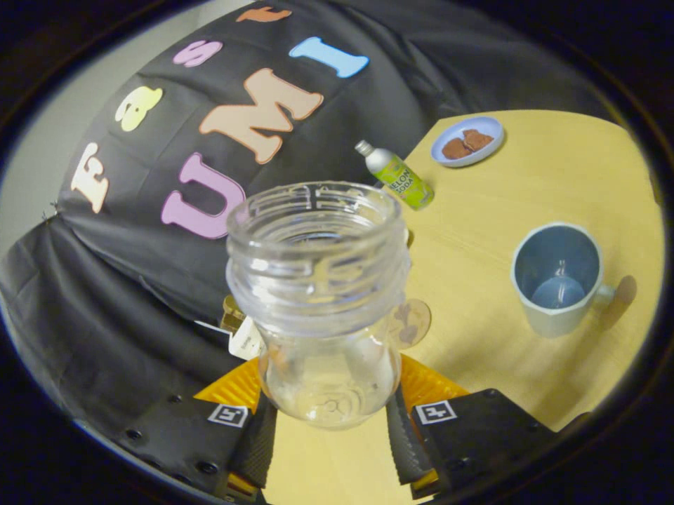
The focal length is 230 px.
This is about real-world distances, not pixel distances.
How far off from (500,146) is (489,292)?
372 millimetres

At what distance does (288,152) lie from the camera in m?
0.648

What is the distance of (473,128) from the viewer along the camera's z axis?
16.99 inches

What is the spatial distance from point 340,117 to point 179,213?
0.649 meters

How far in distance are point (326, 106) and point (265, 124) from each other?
20.8 centimetres

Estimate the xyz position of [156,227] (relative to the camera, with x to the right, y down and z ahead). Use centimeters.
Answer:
(-64.7, -11.2, 63.9)

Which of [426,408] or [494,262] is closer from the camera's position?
[426,408]

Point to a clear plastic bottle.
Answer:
[318,294]

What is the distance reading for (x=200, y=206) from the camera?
0.653 m

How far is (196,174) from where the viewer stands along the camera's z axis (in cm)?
60.8

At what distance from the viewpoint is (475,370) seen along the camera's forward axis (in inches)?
7.40

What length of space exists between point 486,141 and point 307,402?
1.859 ft

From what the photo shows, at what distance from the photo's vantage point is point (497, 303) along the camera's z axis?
22.2cm

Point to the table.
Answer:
(511, 393)

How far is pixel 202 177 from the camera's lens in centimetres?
61.8

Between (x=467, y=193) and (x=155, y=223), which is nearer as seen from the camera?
(x=467, y=193)

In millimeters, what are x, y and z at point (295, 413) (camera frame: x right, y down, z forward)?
(-19, 85, 80)

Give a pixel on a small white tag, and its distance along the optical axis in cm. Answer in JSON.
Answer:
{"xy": [245, 341], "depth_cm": 35.4}

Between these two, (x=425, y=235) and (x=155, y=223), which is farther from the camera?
(x=155, y=223)

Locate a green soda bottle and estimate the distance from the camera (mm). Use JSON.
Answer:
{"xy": [399, 177], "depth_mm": 393}

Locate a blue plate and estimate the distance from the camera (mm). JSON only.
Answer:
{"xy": [440, 150], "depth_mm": 490}

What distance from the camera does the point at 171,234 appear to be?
663 mm

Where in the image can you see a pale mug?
(557, 277)
